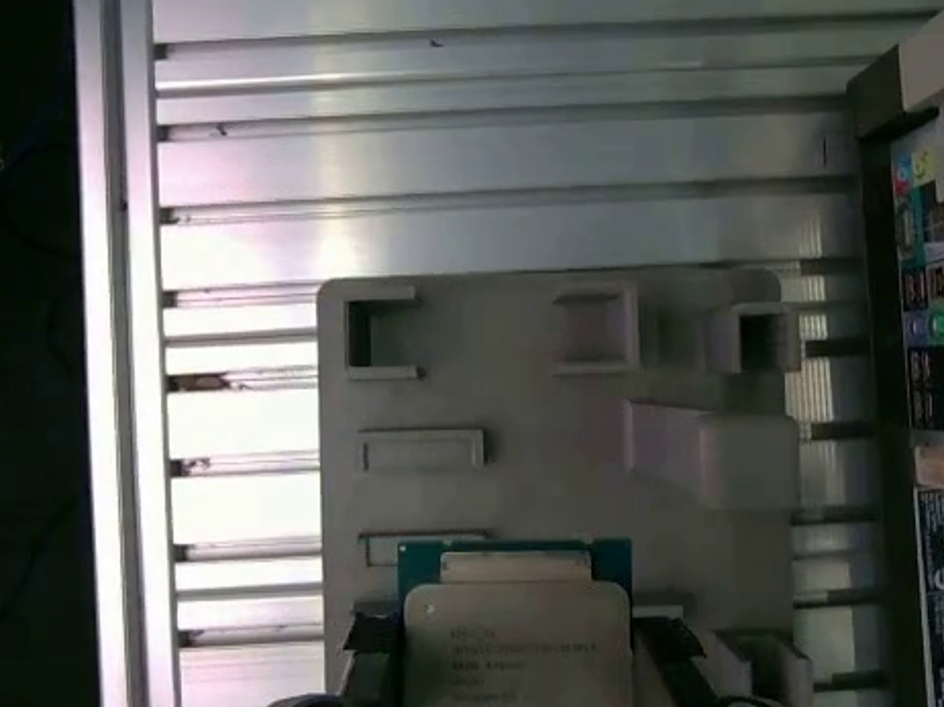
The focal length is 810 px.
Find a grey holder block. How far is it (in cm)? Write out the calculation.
Position in the image: (737, 459)
Opposite edges: (706, 505), (716, 412)
Size in pixels = √((716 − 706)² + (505 − 412)²) = 94 px
True size ≈ 2.8 cm
Distance from the camera = focal length × true size ÷ size in pixels = 810 × 2.8 ÷ 94 = 24.1 cm
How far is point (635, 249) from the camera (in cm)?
38.4
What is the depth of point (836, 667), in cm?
37.9
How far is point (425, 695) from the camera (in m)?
0.14
